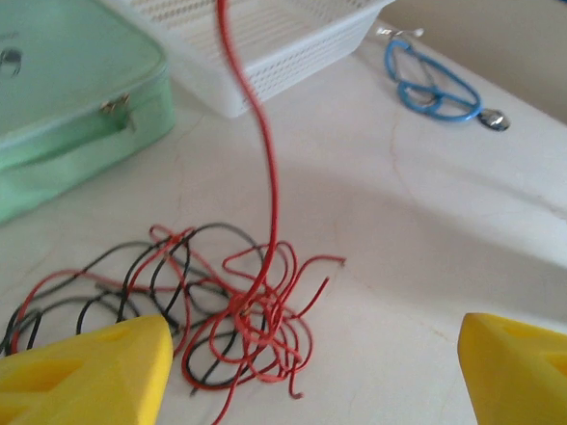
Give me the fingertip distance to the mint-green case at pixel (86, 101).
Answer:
13.4 in
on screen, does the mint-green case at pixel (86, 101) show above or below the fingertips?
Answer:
above
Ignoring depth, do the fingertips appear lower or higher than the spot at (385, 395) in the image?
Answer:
higher
